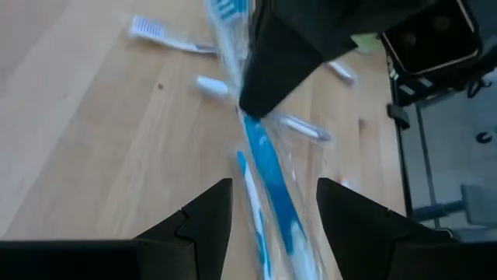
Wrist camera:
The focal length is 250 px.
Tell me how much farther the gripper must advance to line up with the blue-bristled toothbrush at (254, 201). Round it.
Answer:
~12 centimeters
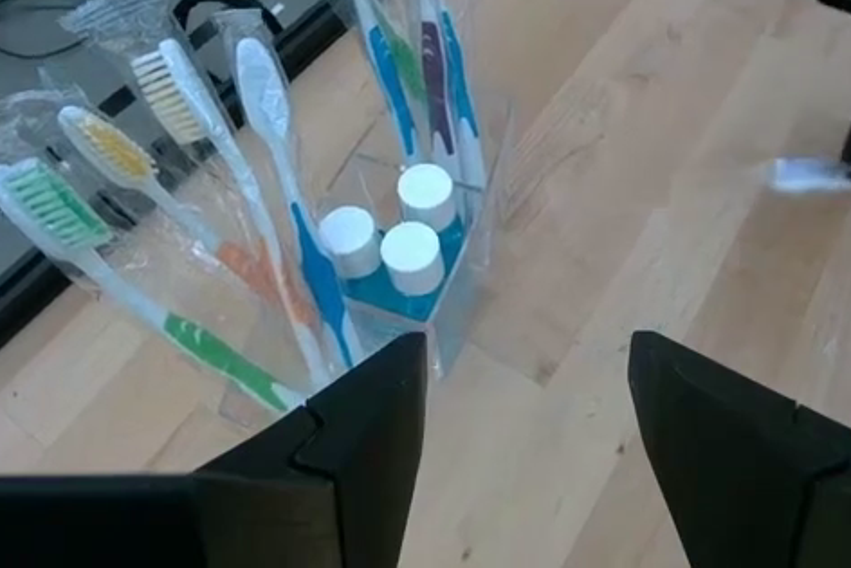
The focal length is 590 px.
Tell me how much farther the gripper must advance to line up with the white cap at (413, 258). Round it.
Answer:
~11 centimeters
